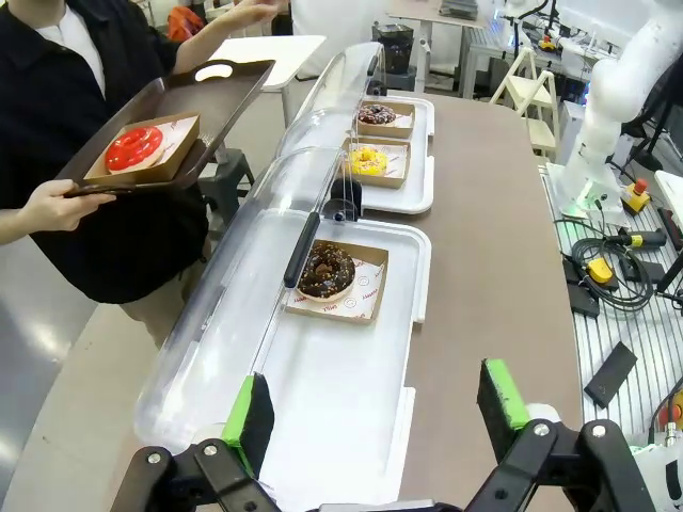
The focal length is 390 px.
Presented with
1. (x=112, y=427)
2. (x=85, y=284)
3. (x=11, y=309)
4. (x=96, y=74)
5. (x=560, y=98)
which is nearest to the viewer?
(x=96, y=74)

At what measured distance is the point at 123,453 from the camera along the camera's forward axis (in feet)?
1.30

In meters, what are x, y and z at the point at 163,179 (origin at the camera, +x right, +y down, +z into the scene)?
(-0.209, -0.096, 0.419)

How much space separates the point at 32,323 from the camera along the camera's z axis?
1531 mm

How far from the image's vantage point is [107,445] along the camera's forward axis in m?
1.19

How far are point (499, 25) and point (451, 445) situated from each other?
270.3cm

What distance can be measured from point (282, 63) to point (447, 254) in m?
0.98

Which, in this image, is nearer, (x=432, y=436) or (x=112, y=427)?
(x=432, y=436)

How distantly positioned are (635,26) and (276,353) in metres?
2.42

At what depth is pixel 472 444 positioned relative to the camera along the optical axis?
42.0 cm

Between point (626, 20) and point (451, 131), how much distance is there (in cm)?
178.5

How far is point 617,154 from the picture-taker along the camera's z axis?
1867 mm

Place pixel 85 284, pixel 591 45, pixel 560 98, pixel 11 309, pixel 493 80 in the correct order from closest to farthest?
pixel 85 284 < pixel 11 309 < pixel 591 45 < pixel 560 98 < pixel 493 80

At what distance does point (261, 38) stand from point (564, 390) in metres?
1.65

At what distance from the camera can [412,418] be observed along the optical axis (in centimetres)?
44.7

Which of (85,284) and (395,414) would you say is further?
(85,284)

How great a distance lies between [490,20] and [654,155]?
190.6 cm

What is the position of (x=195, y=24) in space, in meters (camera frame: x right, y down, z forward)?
(-1.470, -2.409, 3.233)

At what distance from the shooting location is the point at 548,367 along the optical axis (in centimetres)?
48.1

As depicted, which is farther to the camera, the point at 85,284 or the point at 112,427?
the point at 112,427

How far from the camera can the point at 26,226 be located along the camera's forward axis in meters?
0.41

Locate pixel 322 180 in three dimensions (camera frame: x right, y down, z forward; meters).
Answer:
(-0.022, -0.100, 0.475)

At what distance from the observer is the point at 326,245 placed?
593 mm
